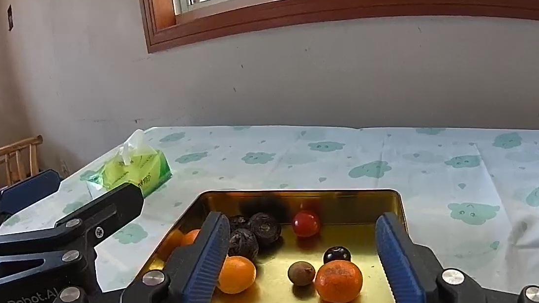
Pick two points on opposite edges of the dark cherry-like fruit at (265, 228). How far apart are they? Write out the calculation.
Real size ≈ 3.8 cm
Endpoints: (256, 214), (274, 242)
Size in the image = √((274 - 256)² + (242 - 214)²) = 33 px
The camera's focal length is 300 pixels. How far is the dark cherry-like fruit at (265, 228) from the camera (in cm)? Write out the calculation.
Distance = focal length · real size / size in the image = 300 · 3.8 / 33 = 34.5 cm
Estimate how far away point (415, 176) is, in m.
0.425
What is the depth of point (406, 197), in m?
0.380
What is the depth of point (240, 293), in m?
0.267
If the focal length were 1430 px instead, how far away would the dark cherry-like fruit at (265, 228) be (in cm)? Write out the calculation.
Distance = focal length · real size / size in the image = 1430 · 3.8 / 33 = 164.7 cm
